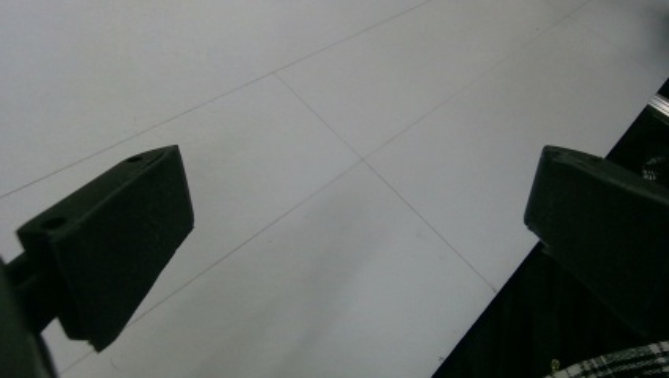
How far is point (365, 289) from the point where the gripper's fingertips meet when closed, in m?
0.09

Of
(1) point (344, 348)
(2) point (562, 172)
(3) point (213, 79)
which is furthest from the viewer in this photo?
(3) point (213, 79)

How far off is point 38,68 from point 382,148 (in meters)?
0.22

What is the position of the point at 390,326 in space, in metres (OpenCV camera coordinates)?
(0.028, 0.068, 0.170)

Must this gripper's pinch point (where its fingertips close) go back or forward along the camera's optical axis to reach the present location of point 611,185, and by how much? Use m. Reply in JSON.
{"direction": "back", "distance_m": 0.043}

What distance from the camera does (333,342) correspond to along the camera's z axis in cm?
16.2

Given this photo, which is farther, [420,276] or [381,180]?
[381,180]

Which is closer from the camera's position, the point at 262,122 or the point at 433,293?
the point at 433,293

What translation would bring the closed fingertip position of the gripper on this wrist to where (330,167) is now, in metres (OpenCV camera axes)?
(-0.007, -0.009, 0.103)

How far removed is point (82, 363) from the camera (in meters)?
0.14

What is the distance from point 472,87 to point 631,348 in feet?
0.63

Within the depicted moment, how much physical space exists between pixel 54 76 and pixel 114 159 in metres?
0.08

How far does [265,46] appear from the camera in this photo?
25.6 centimetres

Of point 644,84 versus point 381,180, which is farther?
point 644,84

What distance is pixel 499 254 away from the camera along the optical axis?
0.656 feet

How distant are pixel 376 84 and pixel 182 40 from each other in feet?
0.47

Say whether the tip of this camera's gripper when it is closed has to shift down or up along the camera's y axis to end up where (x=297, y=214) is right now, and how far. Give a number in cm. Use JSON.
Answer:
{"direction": "down", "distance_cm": 1.9}

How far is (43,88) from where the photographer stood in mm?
207

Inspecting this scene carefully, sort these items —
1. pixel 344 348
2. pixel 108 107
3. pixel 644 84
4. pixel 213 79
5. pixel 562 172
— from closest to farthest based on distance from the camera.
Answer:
pixel 562 172 < pixel 344 348 < pixel 108 107 < pixel 213 79 < pixel 644 84

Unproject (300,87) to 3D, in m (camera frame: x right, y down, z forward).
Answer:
(-0.024, -0.072, 0.241)

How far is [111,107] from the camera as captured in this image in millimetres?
208

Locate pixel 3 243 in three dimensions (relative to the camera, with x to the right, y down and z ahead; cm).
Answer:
(-15.6, 2.6, 16.1)

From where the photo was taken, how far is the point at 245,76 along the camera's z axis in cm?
23.8

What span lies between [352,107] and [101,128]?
0.16 meters

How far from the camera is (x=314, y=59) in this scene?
10.12 inches

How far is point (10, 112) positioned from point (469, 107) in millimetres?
295

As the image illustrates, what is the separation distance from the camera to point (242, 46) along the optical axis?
0.825 feet
